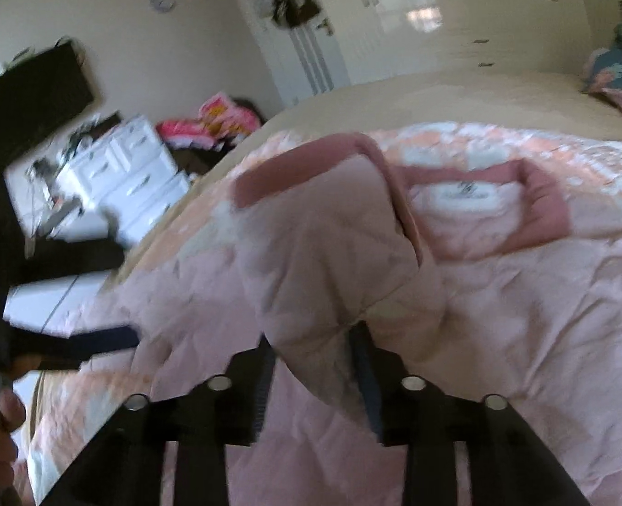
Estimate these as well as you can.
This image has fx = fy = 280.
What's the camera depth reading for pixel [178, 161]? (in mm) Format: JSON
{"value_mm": 1392}
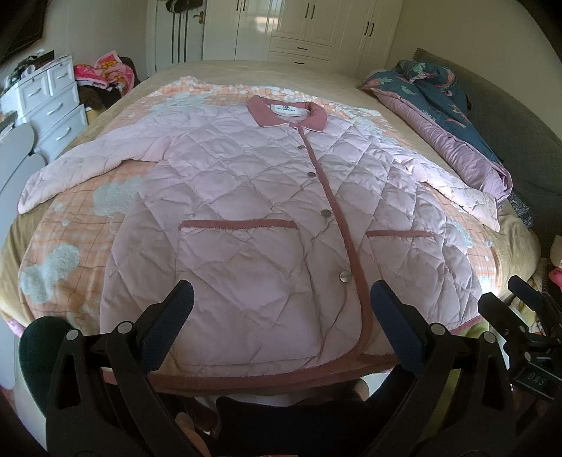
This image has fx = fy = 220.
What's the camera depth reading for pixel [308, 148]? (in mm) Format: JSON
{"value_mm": 435}
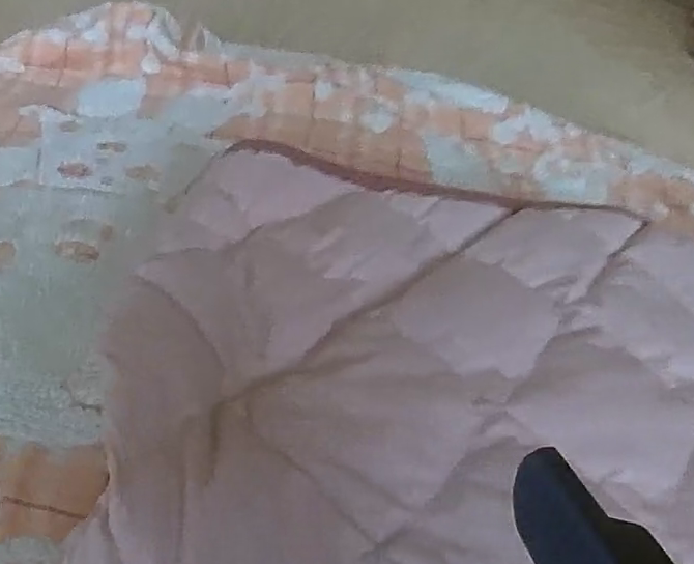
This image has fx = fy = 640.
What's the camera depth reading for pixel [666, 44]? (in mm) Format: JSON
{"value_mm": 1148}
